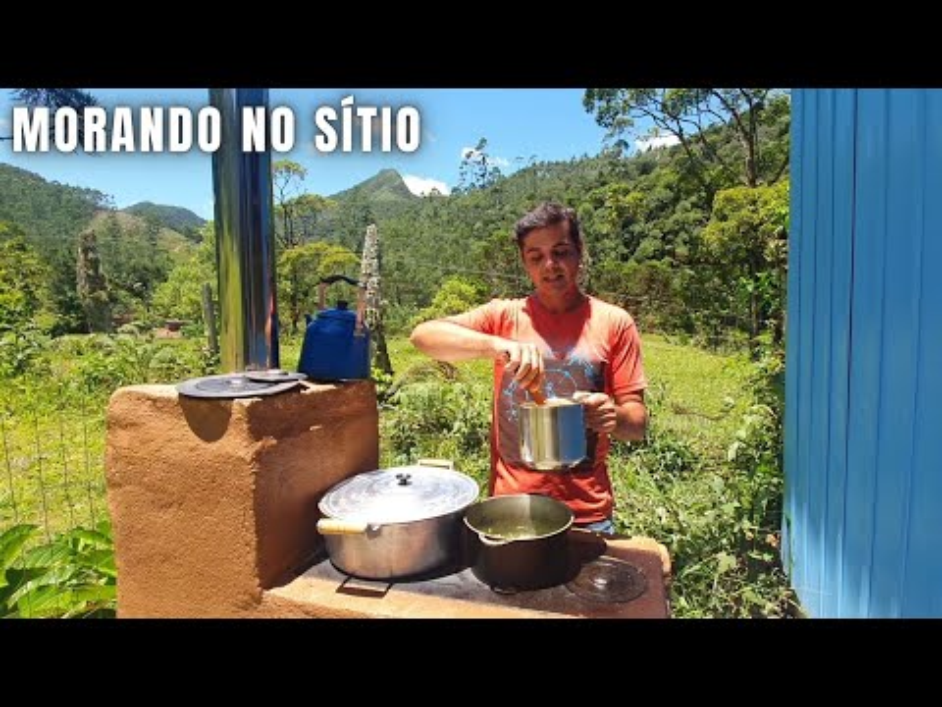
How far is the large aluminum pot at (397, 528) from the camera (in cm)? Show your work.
Edge pixels: (319, 500), (477, 500)
Physical size ≈ 38.8 cm
Size in the image = 477 - 319 = 158 px
Focal length ≈ 650 px
Distance from the camera = focal length × physical size / size in the image = 650 × 38.8 / 158 = 159.6 cm
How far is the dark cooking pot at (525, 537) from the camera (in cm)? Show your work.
Edge pixels: (467, 543), (572, 543)
Physical size ≈ 25.3 cm
Size in the image = 572 - 467 = 105 px
Distance from the camera = focal length × physical size / size in the image = 650 × 25.3 / 105 = 156.6 cm
